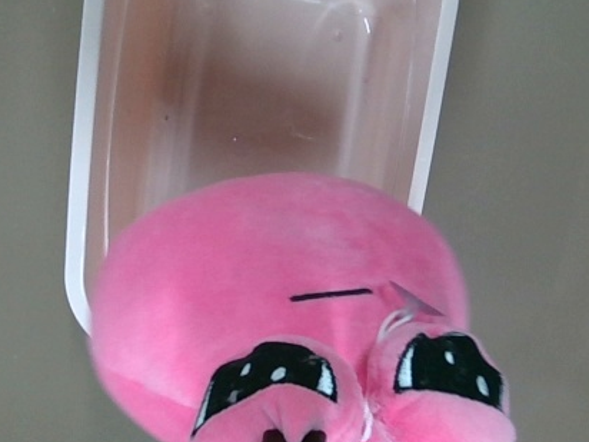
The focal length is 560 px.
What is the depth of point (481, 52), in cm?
51.7
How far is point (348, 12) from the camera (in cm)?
48.5
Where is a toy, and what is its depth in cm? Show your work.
Position in the image: (293, 303)
Opposite edges: (91, 325), (466, 332)
Size in pixels = √((466 − 91)² + (332 − 325)²) = 375 px
Actual size ≈ 15.8 cm
Distance = focal length × actual size ÷ size in pixels = 560 × 15.8 ÷ 375 = 23.6 cm
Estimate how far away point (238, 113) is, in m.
0.491
